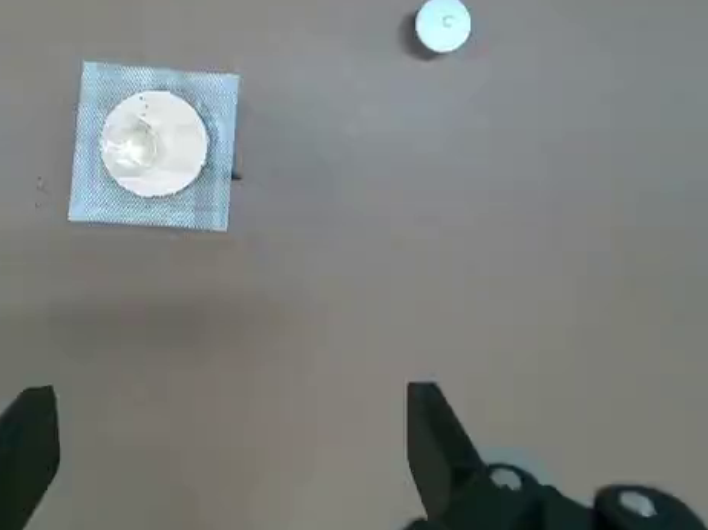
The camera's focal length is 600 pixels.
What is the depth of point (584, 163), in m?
0.60
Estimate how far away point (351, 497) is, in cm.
61.0
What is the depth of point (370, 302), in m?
0.60
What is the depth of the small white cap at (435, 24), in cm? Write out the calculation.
True span ≈ 5.1 cm
Opposite edges: (416, 24), (469, 24)
Apparent span = 469 - 416 = 53 px
Depth = focal length × true span / apparent span = 600 × 5.1 / 53 = 57.7 cm
